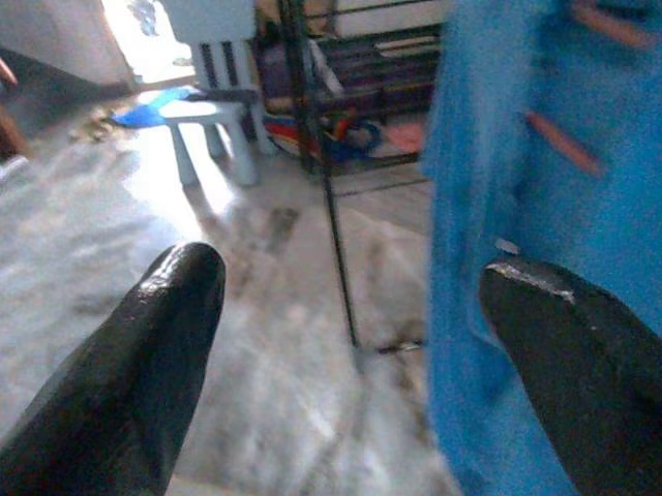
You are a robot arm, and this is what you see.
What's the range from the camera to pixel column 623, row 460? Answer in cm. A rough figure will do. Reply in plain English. Pixel column 623, row 460 sits about 6 cm away.
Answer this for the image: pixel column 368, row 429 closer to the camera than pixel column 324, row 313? Yes.
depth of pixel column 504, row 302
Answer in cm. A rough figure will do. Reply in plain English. Approximately 9 cm.
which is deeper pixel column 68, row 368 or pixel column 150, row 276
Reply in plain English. It's pixel column 150, row 276.
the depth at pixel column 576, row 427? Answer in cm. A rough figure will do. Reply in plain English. 7 cm, roughly.
